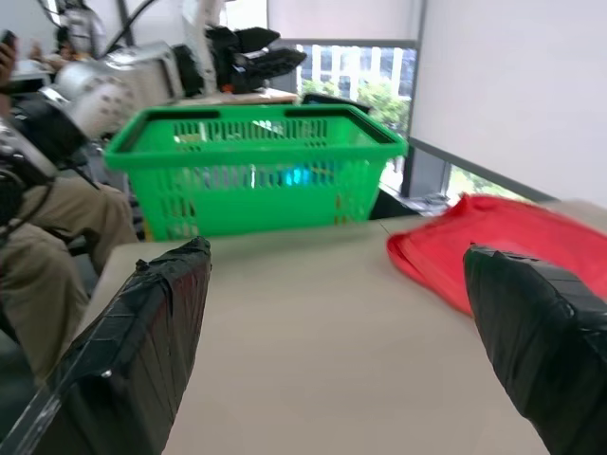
Q: From the camera, how far is the spot at <153, 126>?
A: 64.4cm
Q: Checking: how far is the spot at <47, 154> from my camera right now?
A: 34.3cm
Q: How far from the camera would you say the spot at <134, 284> is?
A: 7.2cm
Q: Find the distance between the spot at <178, 342> and the camera.
A: 7.5cm
Q: Could you tell me how far apart the spot at <47, 154> and the spot at <178, 342> really are?
A: 35.2cm
Q: From the spot at <123, 75>, how far is the spot at <134, 284>?
A: 33.0cm
Q: depth of the spot at <49, 312>
A: 91.8cm
Q: Check whether the spot at <118, 202> lies at a greater depth than the spot at <123, 75>.
A: yep
